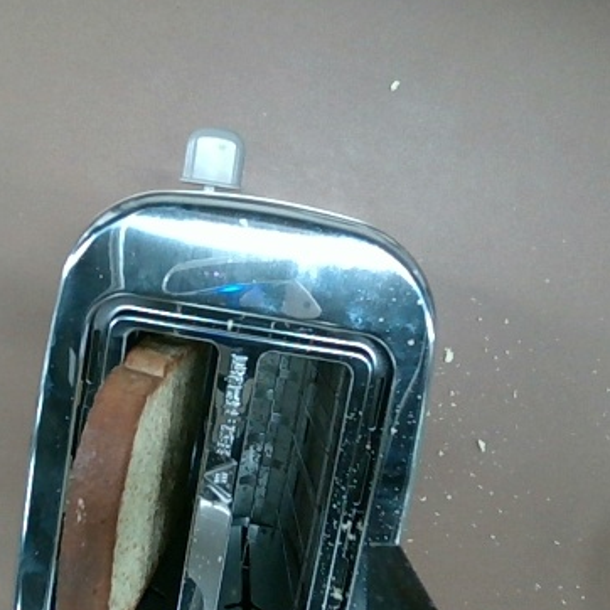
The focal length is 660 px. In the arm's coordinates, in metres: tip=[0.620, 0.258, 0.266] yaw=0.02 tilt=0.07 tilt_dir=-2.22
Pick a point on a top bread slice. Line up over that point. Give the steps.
Top bread slice: pixel (135, 449)
Where the gripper would land: (201, 439)
Error right in the image ≈ -0.019 m
Error up in the image ≈ 0.008 m
Image right, in the arm's axes = (cos(yaw), sin(yaw)) = (cos(0.02), sin(0.02)) = (1.000, 0.020)
Image up, in the arm's axes = (-sin(yaw), cos(yaw)) = (-0.020, 1.000)
Move = error right · image right + error up · image up = -0.019 · (1.000, 0.020) + 0.008 · (-0.020, 1.000) = (-0.019, 0.008) m
Target = tip + move = (0.620, 0.258) + (-0.019, 0.008) = (0.601, 0.266) m
Distance to move = √((-0.019)² + 0.008²) = 0.021 m
Already lined up (within 0.02 m)? 0.021 ≥ 0.02, so no
